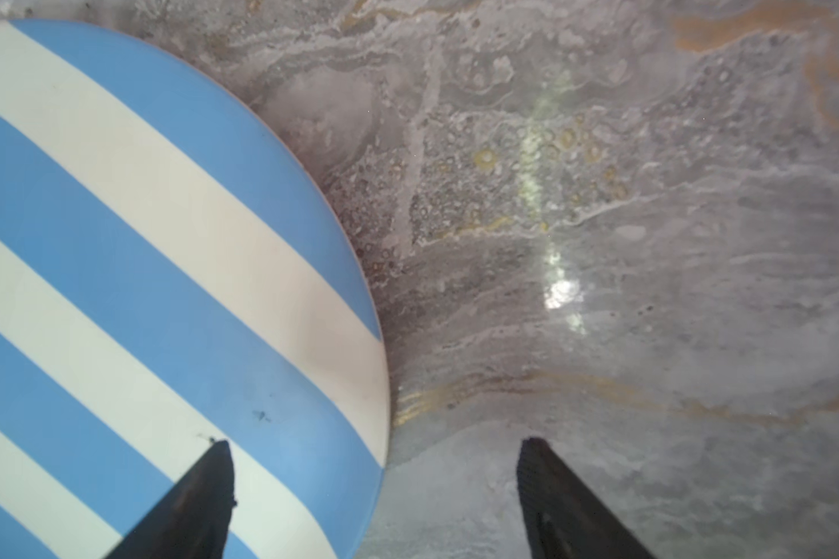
Q: in the gripper's frame, how should the end effector translate to align with the blue-white striped plate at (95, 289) (inches)? Number only. Use signs: + is right and up.

-3.5, 0.7

After a 1.3 inches push forward along its pointing axis, is the end effector still shy of the blue-white striped plate? Return a boolean.

true

